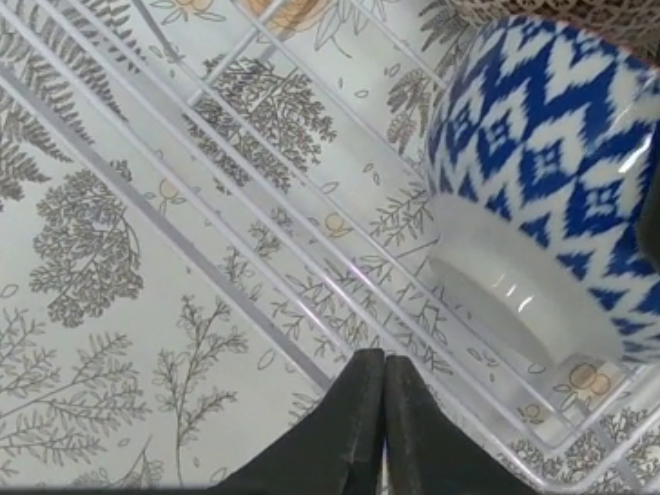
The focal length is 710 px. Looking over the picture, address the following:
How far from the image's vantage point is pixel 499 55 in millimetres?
175

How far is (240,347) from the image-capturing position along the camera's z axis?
0.303 metres

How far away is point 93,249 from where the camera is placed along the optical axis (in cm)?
31.6

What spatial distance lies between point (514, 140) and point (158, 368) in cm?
20.1

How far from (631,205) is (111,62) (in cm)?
23.6

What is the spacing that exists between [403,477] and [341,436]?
0.052ft

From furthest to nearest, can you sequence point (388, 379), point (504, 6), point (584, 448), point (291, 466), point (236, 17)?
point (236, 17) > point (584, 448) > point (504, 6) > point (388, 379) > point (291, 466)

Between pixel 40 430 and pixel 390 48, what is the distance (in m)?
0.225

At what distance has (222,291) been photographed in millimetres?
304

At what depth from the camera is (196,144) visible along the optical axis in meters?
0.306

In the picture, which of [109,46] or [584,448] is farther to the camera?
[109,46]

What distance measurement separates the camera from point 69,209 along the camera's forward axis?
1.042 feet

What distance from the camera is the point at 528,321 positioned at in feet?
0.581

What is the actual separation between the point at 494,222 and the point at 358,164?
12.3 centimetres

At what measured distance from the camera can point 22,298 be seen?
1.061ft

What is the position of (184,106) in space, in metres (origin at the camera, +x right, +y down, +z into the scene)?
(-0.060, -0.058, 0.304)

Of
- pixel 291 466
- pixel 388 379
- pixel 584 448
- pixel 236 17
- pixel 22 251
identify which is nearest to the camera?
pixel 291 466

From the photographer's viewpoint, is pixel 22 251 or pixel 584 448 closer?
pixel 584 448

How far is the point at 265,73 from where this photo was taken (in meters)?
0.299

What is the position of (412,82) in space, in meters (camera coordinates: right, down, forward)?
(0.033, -0.066, 0.287)

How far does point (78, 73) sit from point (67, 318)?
105mm

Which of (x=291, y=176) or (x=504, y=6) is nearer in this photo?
(x=504, y=6)

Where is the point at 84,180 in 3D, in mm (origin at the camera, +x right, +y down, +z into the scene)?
(-105, -28, 316)
